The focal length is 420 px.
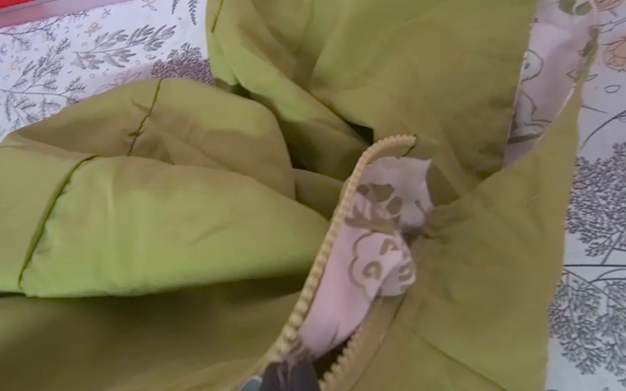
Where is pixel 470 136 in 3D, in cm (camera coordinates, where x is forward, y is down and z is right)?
(22.6, -3.1, 8.4)

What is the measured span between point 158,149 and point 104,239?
6.5cm

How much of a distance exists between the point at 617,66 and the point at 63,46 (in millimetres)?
425

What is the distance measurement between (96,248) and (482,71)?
0.685ft

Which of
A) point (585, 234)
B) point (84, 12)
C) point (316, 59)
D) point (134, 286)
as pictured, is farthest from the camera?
point (84, 12)

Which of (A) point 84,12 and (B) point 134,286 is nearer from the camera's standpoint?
(B) point 134,286

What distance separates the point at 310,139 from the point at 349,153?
2.2 cm

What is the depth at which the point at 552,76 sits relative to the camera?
222 mm

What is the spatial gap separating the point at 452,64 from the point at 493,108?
3.1cm

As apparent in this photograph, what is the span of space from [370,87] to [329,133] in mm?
34

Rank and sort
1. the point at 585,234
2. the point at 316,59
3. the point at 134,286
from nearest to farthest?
the point at 134,286, the point at 585,234, the point at 316,59

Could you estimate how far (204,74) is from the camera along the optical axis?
0.310 meters

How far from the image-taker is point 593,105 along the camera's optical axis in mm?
227

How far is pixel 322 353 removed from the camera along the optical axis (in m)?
0.121

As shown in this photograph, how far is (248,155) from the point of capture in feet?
0.688

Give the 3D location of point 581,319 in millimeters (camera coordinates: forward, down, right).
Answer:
(211, 53, 126)

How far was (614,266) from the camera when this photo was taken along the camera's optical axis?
211mm

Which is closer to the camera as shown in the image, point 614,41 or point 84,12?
point 614,41

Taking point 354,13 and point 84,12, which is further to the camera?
point 84,12

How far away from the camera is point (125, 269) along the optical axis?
0.173 m

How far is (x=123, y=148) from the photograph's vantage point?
9.17 inches

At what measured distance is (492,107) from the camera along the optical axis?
22.5cm

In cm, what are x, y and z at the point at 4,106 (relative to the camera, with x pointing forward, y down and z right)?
(37.4, -7.9, -29.3)
